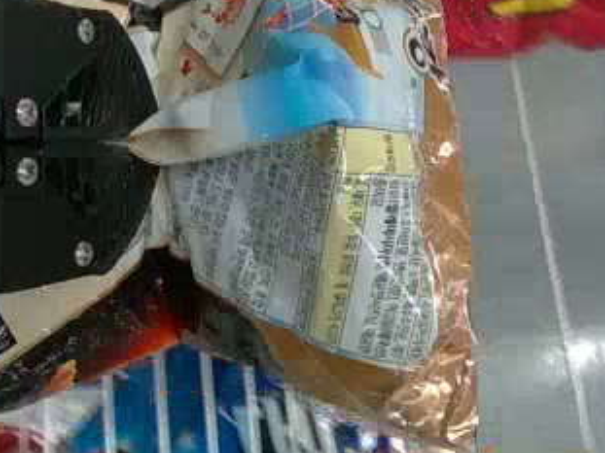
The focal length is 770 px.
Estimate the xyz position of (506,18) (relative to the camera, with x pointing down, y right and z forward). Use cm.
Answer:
(-10.7, 10.4, 37.6)

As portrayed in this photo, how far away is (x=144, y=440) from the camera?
47.3 cm

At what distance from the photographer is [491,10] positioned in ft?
1.231

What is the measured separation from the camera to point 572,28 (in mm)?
363

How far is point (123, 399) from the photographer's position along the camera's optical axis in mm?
488

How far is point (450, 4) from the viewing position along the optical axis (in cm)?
36.9

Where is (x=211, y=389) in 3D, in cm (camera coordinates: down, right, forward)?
(9.1, -5.0, 45.7)

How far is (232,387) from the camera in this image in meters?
0.452

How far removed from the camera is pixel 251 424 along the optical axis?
444mm

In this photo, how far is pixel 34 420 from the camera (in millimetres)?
526

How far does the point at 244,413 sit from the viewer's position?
0.446m
